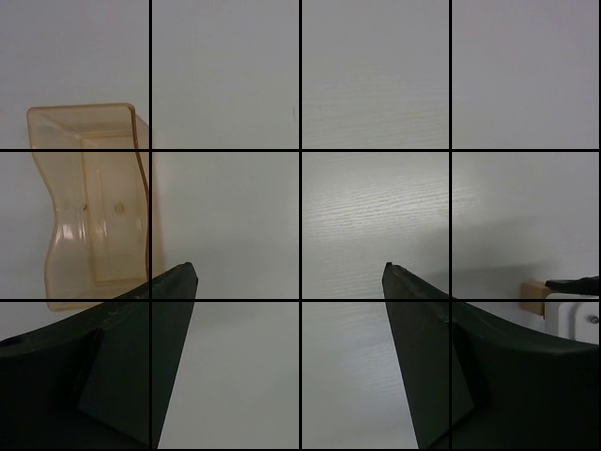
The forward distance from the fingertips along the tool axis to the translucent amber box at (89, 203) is 15.4 cm.
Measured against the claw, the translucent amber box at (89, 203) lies left.
